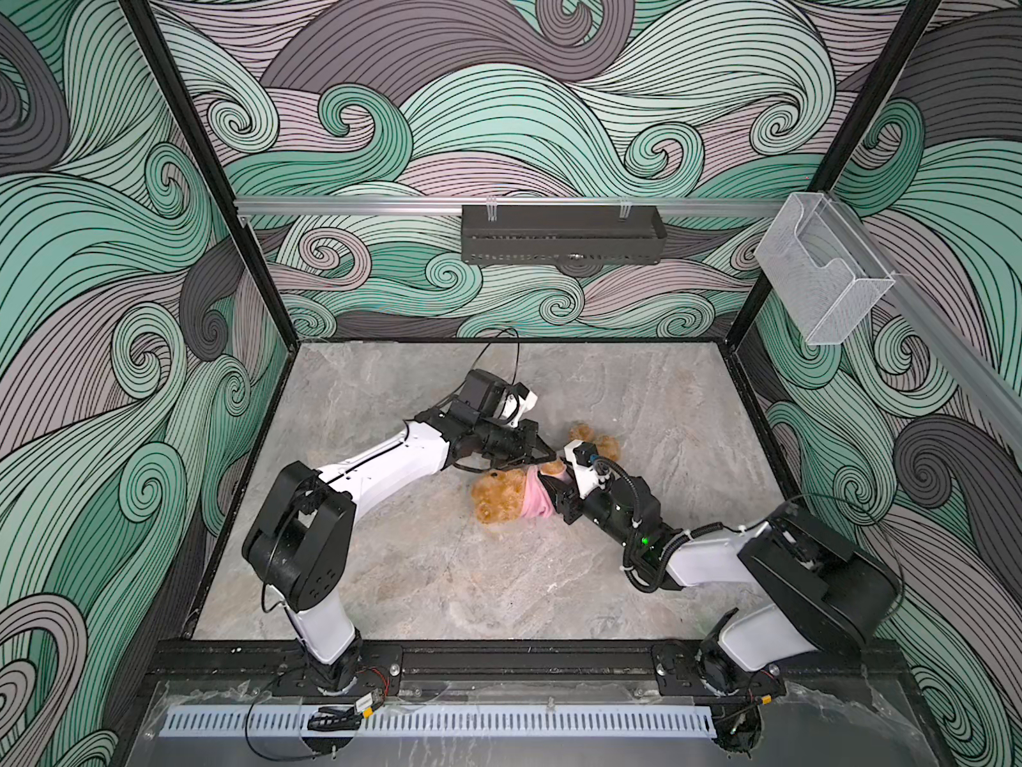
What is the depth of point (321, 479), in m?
0.490
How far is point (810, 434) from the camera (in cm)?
98.5
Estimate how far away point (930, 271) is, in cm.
71.7
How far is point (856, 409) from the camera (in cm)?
86.9
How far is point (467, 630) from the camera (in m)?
0.792
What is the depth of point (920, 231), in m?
0.735
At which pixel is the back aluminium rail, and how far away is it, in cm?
(244, 207), 96.3 cm
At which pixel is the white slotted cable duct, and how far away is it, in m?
(694, 720), 0.708 m
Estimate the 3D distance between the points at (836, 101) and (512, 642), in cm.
110.2
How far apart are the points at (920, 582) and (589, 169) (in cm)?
90.7
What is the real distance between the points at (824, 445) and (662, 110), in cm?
73.3
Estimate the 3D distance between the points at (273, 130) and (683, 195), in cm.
82.1
